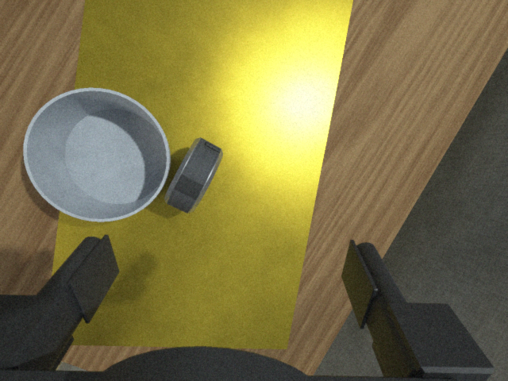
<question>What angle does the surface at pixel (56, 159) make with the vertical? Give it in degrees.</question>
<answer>8</answer>
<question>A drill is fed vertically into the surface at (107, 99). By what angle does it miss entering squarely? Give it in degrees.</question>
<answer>85</answer>
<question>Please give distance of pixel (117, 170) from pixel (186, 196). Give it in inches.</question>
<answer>4.6</answer>
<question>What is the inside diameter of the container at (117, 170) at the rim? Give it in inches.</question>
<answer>5.0</answer>
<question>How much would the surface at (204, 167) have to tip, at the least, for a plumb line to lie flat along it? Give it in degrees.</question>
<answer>71</answer>
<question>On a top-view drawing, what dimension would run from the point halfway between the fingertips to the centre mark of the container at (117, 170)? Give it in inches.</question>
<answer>4.7</answer>
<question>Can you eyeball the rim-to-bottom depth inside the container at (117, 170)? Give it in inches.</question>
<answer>2.5</answer>
